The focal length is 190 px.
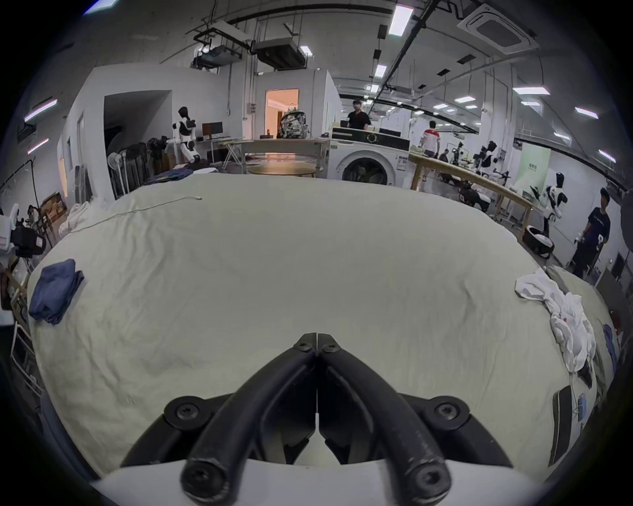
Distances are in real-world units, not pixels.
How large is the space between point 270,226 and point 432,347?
1.305 feet

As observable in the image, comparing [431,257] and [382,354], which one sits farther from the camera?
[431,257]

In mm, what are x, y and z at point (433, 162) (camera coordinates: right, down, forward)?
(874, -682, 1124)

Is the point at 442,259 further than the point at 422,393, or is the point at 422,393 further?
the point at 442,259

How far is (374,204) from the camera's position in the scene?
60.0cm

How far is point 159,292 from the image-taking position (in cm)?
23.8

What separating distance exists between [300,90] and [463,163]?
5.793 meters

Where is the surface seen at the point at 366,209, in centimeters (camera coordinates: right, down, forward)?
(15.5, -13.4, 55.7)

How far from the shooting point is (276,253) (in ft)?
1.129

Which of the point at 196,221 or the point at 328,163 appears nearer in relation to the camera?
the point at 196,221

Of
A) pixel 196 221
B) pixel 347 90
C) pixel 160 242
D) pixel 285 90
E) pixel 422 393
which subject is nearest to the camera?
pixel 422 393

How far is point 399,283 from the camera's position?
29.8cm

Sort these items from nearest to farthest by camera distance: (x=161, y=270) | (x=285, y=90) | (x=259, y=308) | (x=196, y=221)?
(x=259, y=308), (x=161, y=270), (x=196, y=221), (x=285, y=90)

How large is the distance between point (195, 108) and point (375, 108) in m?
6.785

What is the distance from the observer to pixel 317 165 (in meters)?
1.544

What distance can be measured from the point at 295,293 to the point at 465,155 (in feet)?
23.394

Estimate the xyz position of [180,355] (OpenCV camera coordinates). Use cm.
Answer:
(-16.9, 12.8, 17.0)

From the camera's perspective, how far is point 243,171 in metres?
1.695

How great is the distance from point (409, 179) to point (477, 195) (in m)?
2.974

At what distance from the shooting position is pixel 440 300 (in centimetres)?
26.7

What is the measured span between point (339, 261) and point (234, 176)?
80.6cm

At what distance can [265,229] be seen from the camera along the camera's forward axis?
41.6 centimetres

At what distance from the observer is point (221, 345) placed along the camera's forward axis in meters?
0.193
